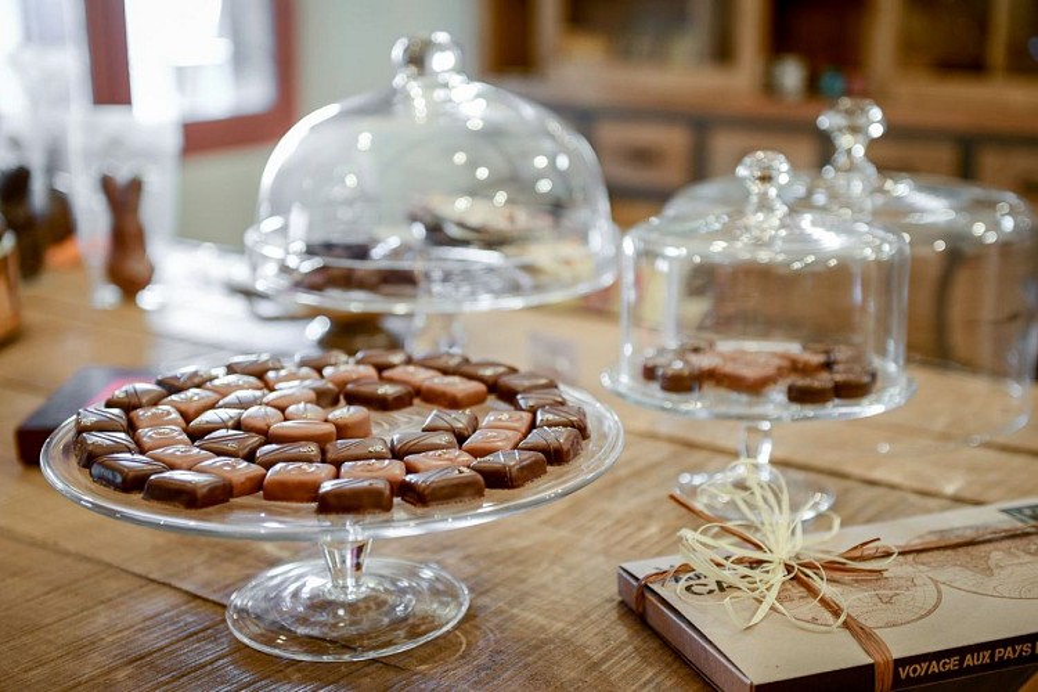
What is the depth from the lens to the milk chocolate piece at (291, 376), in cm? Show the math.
Opposite edges: (263, 380), (318, 371)
True size across the line of sight: about 4.6 cm
Size in pixels = sqrt((318 - 263)^2 + (380 - 371)^2) = 56 px
Focal length: about 1270 px
Distance = focal length * true size / size in pixels = 1270 * 4.6 / 56 = 104.3 cm
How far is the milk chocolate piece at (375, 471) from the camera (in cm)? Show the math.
Opposite edges: (341, 465), (400, 484)
True size across the line of sight: about 4.2 cm
Size in pixels = sqrt((400 - 341)^2 + (484 - 465)^2) = 62 px
Distance = focal length * true size / size in pixels = 1270 * 4.2 / 62 = 86.0 cm
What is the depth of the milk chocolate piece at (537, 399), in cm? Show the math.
Opposite edges: (515, 405), (562, 394)
True size across the line of sight: about 3.9 cm
Size in pixels = sqrt((562 - 515)^2 + (405 - 394)^2) = 48 px
Distance = focal length * true size / size in pixels = 1270 * 3.9 / 48 = 103.2 cm
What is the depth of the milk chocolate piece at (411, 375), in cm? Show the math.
Opposite edges: (381, 377), (441, 374)
True size across the line of sight: about 5.1 cm
Size in pixels = sqrt((441 - 381)^2 + (377 - 374)^2) = 60 px
Distance = focal length * true size / size in pixels = 1270 * 5.1 / 60 = 108.0 cm
